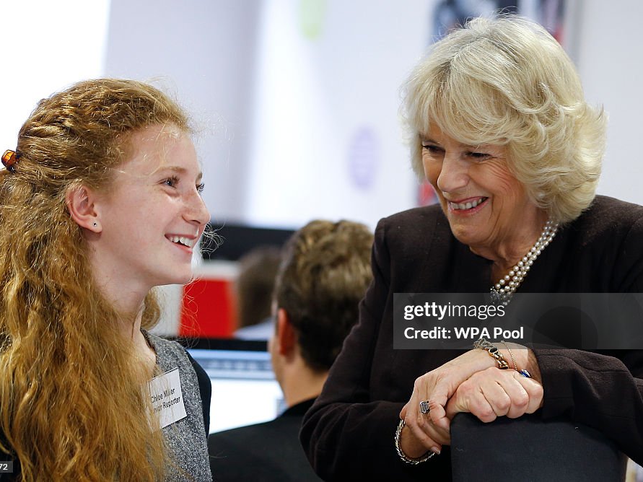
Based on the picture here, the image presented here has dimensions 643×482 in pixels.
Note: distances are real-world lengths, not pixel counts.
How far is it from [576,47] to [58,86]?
275 cm

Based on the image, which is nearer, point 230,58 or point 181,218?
point 181,218

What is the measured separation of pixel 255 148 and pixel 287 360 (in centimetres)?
206

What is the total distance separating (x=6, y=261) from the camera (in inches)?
58.6

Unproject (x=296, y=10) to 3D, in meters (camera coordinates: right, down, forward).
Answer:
(-0.13, -1.26, 4.30)

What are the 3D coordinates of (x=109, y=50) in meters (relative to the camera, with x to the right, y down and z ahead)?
(-1.06, -0.95, 3.93)

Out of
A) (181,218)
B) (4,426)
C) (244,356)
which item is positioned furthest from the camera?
(244,356)

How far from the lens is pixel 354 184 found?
4.33m

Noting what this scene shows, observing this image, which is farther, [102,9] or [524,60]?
[102,9]

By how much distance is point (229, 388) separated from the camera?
3.50m

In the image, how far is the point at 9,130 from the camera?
12.4 ft

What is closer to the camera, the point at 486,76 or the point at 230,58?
the point at 486,76

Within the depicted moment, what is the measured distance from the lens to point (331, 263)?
2287 mm

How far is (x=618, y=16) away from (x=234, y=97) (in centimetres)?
213

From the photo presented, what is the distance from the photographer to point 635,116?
14.1 ft

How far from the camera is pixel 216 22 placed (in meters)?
4.12

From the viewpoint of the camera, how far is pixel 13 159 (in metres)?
1.55

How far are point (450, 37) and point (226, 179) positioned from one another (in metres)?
2.48

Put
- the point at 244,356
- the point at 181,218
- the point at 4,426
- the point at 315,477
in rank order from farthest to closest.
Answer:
the point at 244,356 > the point at 315,477 > the point at 181,218 > the point at 4,426

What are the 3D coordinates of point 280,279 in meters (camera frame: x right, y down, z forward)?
(-0.12, 0.12, 2.35)

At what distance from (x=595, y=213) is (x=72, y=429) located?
1142 millimetres

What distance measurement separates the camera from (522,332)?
1.67m

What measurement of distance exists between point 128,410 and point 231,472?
629mm
